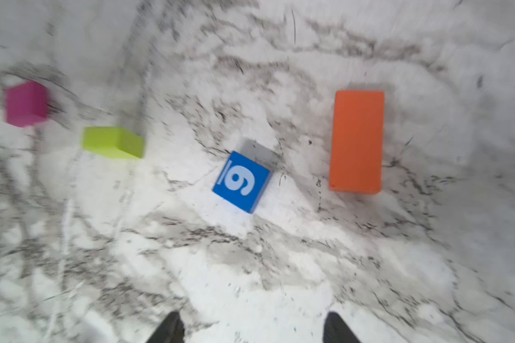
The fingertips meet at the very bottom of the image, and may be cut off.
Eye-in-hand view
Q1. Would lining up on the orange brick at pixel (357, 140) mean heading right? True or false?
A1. true

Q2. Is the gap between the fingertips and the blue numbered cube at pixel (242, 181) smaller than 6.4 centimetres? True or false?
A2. false

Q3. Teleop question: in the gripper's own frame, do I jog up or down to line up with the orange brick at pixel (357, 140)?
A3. up

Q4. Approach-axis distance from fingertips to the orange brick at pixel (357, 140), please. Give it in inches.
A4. ~3.8 inches

